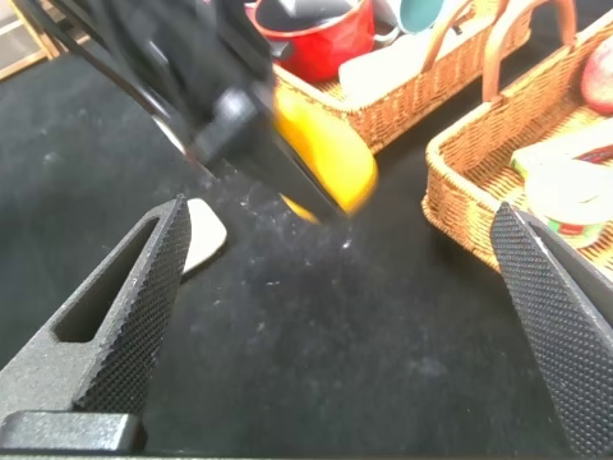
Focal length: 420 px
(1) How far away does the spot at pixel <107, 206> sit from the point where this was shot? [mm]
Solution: I'd say 459 mm.
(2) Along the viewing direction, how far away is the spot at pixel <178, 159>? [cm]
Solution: It's roughly 48.7 cm from the lens.
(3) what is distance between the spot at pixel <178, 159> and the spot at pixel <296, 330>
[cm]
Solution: That's roughly 26.6 cm.
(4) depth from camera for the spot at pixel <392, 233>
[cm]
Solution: Close to 37.2 cm.
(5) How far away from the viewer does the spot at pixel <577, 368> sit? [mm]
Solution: 84 mm, roughly.
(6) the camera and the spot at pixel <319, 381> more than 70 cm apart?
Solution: no
